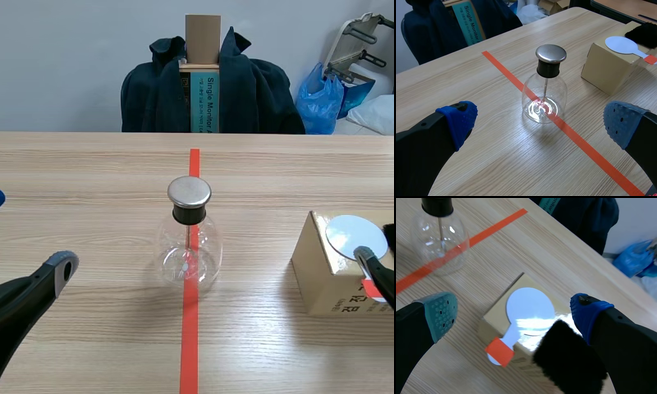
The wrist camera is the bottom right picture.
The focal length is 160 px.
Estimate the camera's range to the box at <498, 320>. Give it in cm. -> 20.2 centimetres.
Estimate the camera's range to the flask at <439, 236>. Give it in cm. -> 24.3 centimetres.
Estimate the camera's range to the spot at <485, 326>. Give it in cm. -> 21.1 centimetres.
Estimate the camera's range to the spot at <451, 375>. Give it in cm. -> 24.4 centimetres.
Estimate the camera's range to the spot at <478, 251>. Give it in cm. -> 36.2 centimetres.
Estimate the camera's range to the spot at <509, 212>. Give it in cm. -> 46.0 centimetres.
